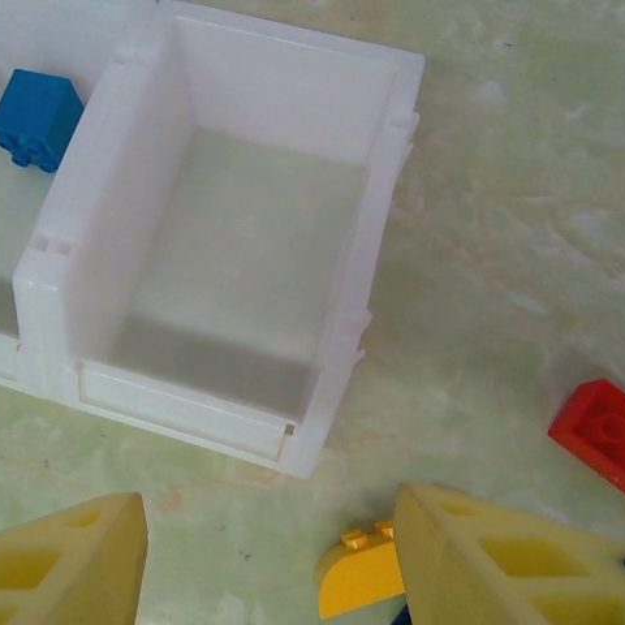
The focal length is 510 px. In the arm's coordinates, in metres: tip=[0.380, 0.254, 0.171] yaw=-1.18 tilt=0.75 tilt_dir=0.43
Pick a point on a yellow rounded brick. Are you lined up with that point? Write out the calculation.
Yellow rounded brick: pixel (350, 576)
Going straight down, the gripper lands at: (281, 491)
Offset right in the picture ≈ 0.028 m
Offset up in the picture ≈ -0.033 m
Picture right, in the arm's axes = (cos(yaw), sin(yaw)) = (cos(-1.18), sin(-1.18)) = (0.381, -0.925)
Picture up, in the arm's axes = (-sin(yaw), cos(yaw)) = (0.925, 0.381)
Move = offset right · picture right + offset up · picture up = 0.028 · (0.381, -0.925) + (-0.033) · (0.925, 0.381) = (-0.020, -0.038) m
Target = tip + move = (0.380, 0.254) + (-0.020, -0.038) = (0.360, 0.216) m
Distance to move = √((-0.020)² + (-0.038)²) = 0.043 m
Lined up (within 0.02 m)? 0.043 ≥ 0.02, so no
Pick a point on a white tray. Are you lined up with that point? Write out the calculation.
White tray: pixel (192, 406)
Going straight down, the gripper lands at: (281, 491)
Offset right in the picture ≈ -0.035 m
Offset up in the picture ≈ 0.035 m
Picture right, in the arm's axes = (cos(yaw), sin(yaw)) = (cos(-1.18), sin(-1.18)) = (0.381, -0.925)
Picture up, in the arm's axes = (-sin(yaw), cos(yaw)) = (0.925, 0.381)
Move = offset right · picture right + offset up · picture up = -0.035 · (0.381, -0.925) + 0.035 · (0.925, 0.381) = (0.019, 0.046) m
Target = tip + move = (0.380, 0.254) + (0.019, 0.046) = (0.399, 0.300) m
Distance to move = √(0.019² + 0.046²) = 0.050 m
Lined up (within 0.02 m)? 0.050 ≥ 0.02, so no
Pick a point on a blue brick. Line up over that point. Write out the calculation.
Blue brick: pixel (35, 117)
Going straight down, the gripper lands at: (281, 491)
Offset right in the picture ≈ -0.120 m
Offset up in the picture ≈ 0.186 m
Picture right, in the arm's axes = (cos(yaw), sin(yaw)) = (cos(-1.18), sin(-1.18)) = (0.381, -0.925)
Picture up, in the arm's axes = (-sin(yaw), cos(yaw)) = (0.925, 0.381)
Move = offset right · picture right + offset up · picture up = -0.120 · (0.381, -0.925) + 0.186 · (0.925, 0.381) = (0.126, 0.182) m
Target = tip + move = (0.380, 0.254) + (0.126, 0.182) = (0.506, 0.436) m
Distance to move = √(0.126² + 0.182²) = 0.221 m
Lined up to begin with (within 0.02 m)? 0.221 ≥ 0.02, so no
